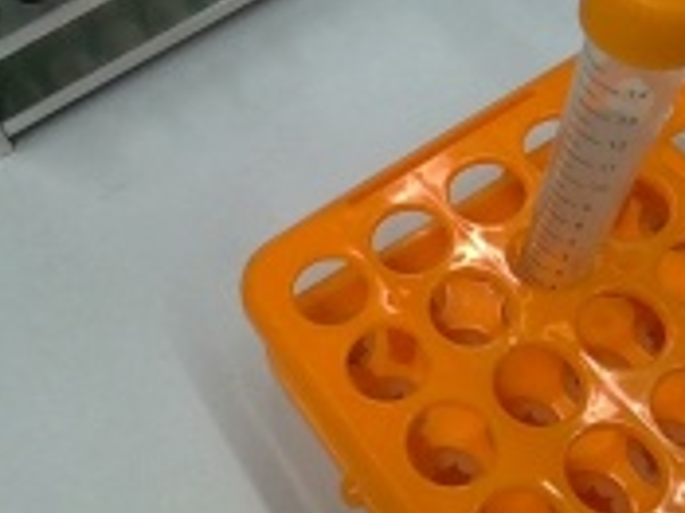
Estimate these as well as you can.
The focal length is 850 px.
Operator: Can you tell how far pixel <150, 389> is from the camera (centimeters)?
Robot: The depth is 23.9 cm.
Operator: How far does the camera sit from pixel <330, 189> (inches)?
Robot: It's about 10.7 in away.
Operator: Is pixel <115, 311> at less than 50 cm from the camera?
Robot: yes
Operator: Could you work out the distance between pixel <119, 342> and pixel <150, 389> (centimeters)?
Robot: 1.9 cm
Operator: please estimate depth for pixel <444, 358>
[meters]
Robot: Looks like 0.185 m.
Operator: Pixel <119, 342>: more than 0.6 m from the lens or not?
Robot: no
